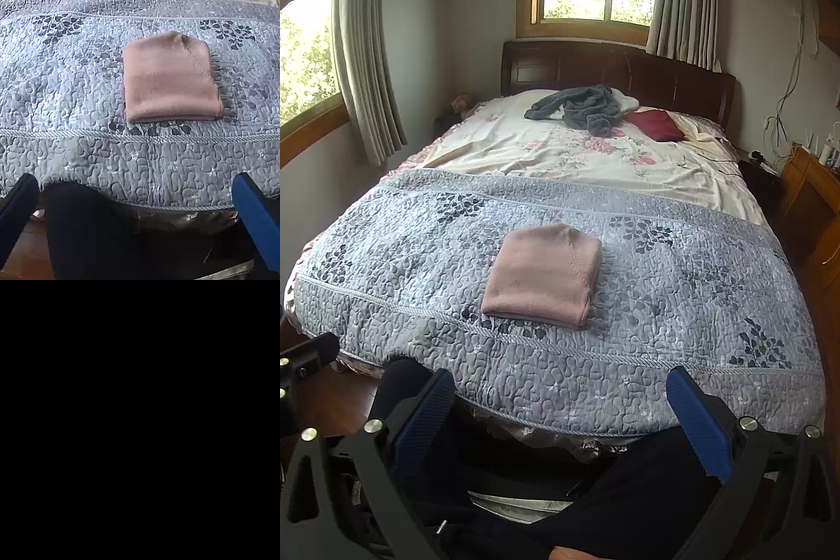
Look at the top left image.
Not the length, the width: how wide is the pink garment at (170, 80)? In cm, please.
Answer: About 22cm
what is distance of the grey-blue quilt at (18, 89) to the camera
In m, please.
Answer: About 0.57m
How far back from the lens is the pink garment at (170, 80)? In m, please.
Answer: About 0.55m
